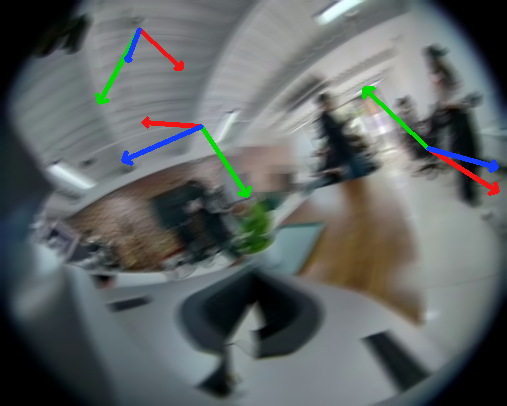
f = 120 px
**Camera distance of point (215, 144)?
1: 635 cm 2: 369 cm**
2

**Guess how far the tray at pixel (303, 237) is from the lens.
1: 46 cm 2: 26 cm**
1

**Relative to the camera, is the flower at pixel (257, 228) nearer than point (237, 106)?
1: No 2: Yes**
2

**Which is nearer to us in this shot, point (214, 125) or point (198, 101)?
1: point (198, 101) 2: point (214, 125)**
1

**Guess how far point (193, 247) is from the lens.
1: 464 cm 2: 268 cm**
2

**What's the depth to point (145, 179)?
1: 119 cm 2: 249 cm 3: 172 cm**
2

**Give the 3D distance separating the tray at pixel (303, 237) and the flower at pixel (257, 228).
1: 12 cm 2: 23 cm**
2

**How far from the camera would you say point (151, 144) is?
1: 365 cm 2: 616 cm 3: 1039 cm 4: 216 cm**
4

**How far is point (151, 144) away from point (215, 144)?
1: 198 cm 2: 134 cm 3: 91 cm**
1

